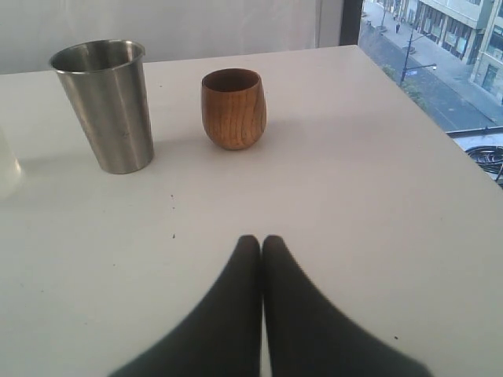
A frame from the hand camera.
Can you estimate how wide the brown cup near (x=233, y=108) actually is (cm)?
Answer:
7.7 cm
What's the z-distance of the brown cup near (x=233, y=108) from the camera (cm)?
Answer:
43.2 cm
